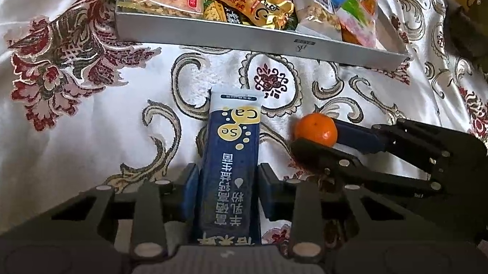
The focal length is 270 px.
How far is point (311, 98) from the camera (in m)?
0.251
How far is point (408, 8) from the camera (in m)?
0.400
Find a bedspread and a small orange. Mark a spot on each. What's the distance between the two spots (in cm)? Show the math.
Bedspread: pixel (48, 108), depth ~ 16.4 cm
Small orange: pixel (316, 126), depth ~ 19.9 cm
Gap in the image plane ~ 19.7 cm
Depth gap = 19.9 - 16.4 = 3.5 cm
Distance = sqrt(gap in the image plane**2 + depth gap**2) = sqrt(19.7**2 + 3.5**2) = 20.0 cm
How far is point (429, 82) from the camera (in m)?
0.350
